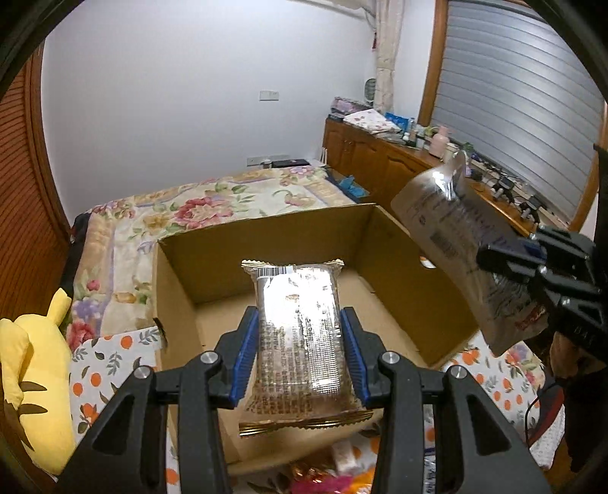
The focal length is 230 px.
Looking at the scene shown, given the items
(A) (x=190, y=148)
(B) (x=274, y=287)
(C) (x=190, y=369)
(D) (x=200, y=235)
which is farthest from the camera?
(A) (x=190, y=148)

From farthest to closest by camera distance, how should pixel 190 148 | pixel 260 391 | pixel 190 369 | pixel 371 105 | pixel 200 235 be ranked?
1. pixel 371 105
2. pixel 190 148
3. pixel 200 235
4. pixel 260 391
5. pixel 190 369

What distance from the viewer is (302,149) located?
2.10m

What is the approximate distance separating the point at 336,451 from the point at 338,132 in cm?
215.2

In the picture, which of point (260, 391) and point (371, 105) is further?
point (371, 105)

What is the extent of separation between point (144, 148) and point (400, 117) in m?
2.06

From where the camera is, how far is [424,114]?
4.756 feet

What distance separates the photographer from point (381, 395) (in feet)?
0.21

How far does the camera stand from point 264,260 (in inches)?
12.23

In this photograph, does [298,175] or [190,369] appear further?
[298,175]

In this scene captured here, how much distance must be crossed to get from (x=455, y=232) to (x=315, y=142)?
7.350ft

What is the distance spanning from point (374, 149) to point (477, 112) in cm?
90.8

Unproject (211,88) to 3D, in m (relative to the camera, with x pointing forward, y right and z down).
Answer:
(1.343, -0.690, -1.236)

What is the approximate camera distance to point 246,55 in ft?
4.18

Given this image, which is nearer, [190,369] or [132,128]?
[190,369]

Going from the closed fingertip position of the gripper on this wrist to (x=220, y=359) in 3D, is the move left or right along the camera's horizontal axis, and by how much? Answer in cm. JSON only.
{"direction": "left", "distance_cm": 3.0}

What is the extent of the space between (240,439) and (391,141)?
1796 millimetres

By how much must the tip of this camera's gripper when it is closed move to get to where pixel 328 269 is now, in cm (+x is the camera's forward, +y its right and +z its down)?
(0.1, 1.5, -2.5)

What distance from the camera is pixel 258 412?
0.302ft

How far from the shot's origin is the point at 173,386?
6.2 cm

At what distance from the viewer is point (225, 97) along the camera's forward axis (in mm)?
1451

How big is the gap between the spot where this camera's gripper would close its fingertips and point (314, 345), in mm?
27

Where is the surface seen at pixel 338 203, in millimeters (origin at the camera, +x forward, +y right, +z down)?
(1149, 183, -246)

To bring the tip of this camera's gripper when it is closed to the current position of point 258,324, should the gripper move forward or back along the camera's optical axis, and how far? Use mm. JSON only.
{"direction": "back", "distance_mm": 20}

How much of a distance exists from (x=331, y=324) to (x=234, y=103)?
193.7 cm

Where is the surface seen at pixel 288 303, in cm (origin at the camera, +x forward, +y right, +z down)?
(11.8, -0.7, 2.7)

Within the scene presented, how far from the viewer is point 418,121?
1.51 m
